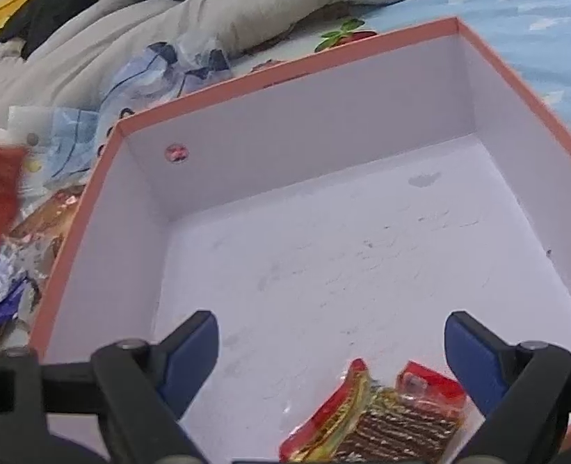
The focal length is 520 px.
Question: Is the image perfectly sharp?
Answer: No, the image looks somewhat soft and smeared.

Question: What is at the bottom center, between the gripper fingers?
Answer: A shiny red, yellow and brown packet

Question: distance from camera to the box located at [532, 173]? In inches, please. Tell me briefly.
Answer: Looks like 12.1 inches.

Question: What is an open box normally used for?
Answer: It is normally used for holding or storing things.

